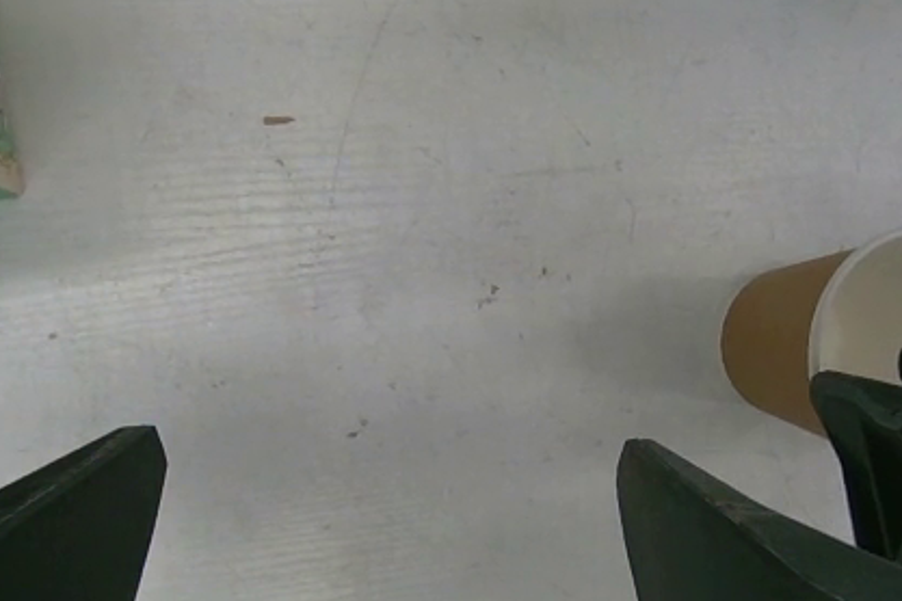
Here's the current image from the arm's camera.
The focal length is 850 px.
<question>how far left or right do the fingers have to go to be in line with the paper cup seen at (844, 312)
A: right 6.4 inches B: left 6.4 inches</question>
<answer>A</answer>
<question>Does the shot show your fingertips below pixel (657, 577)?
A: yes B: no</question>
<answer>B</answer>
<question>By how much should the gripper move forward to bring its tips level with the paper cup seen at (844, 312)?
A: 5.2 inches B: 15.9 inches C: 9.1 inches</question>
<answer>A</answer>
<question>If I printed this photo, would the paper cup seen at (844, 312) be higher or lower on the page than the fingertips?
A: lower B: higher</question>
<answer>B</answer>
